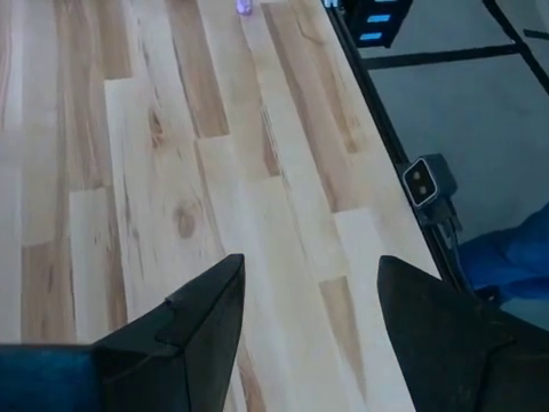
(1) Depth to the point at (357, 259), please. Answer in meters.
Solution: Looks like 0.390 m.
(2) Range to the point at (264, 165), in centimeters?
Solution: Roughly 42.5 cm.
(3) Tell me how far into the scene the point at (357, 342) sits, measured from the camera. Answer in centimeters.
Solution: The camera is 35.6 cm from the point at (357, 342).
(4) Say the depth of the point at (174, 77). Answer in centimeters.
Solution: Its depth is about 46.2 cm.
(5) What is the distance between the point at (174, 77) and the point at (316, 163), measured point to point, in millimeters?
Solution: Roughly 206 mm.
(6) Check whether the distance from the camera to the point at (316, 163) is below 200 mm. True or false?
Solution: False.
